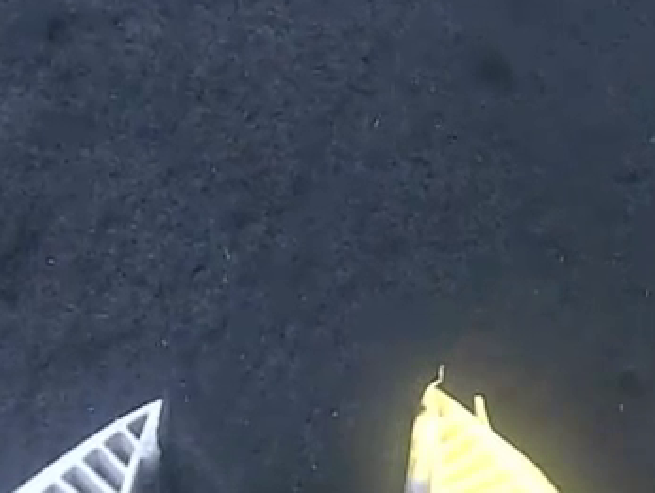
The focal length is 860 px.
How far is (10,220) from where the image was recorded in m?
0.204

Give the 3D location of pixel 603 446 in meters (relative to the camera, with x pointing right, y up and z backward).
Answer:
(0.068, -0.049, -0.214)

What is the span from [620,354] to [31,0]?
0.181 metres

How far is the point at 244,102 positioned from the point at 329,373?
77 mm

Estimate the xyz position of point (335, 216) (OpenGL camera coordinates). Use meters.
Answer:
(0.002, 0.008, -0.224)

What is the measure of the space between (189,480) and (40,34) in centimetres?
12.3

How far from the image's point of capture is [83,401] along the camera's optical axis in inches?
7.47

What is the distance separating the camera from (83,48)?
0.227m

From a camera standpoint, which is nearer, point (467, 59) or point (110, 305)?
point (110, 305)

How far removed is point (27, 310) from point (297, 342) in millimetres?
64

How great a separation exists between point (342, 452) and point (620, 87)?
140 mm

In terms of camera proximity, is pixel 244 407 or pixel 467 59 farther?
pixel 467 59

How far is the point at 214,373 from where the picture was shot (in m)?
0.199

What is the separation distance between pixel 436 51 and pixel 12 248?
0.428 feet

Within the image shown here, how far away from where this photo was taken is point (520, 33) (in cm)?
26.1

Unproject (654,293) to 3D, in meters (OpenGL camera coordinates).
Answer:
(0.087, -0.013, -0.236)

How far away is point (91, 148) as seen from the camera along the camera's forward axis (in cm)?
21.6

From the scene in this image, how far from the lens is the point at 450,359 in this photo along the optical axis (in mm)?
214

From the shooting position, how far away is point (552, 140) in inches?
9.79

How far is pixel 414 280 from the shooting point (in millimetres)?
221
